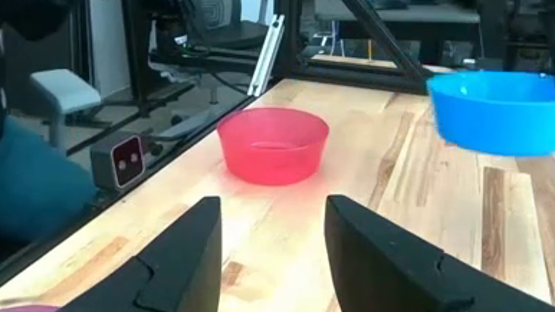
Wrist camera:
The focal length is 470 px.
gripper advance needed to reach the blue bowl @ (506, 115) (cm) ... 21.9
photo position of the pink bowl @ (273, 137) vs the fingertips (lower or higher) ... higher
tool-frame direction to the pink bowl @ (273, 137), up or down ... down
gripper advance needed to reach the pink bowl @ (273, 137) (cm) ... 42.0
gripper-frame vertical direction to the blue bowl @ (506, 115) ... down
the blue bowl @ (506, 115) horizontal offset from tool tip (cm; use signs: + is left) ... -18.1
